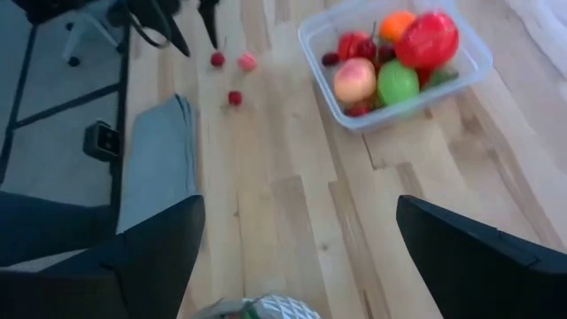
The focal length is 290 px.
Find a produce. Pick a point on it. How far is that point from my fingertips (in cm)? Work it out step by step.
Where the fingertips would meet: pixel (310, 207), depth ≈ 10.9 cm
Produce: pixel (355, 76), depth ≈ 34.7 cm
Forward = object depth - fingertip depth = 34.7 - 10.9 = 23.8 cm
Right of the fingertips ≈ 7.7 cm
Down from the fingertips ≈ -11.7 cm
Distance = √(forward² + right² + down²) = √(23.8² + 7.7² + (-11.7)²) = 27.6 cm
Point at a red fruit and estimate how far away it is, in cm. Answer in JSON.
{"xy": [217, 58], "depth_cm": 46.6}
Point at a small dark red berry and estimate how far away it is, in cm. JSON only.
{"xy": [330, 60], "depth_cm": 40.2}
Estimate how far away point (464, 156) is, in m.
0.32
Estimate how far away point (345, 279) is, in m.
0.31
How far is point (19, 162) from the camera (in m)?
1.83
